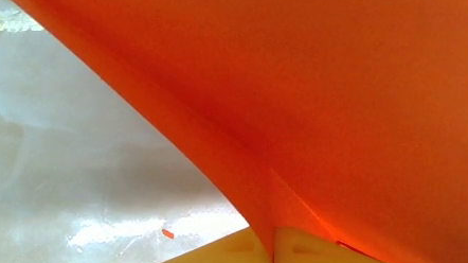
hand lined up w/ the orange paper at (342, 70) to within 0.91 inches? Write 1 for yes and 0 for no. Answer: 0
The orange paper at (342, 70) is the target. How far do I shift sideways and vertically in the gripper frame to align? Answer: 0.5 inches to the right, then 1.6 inches up
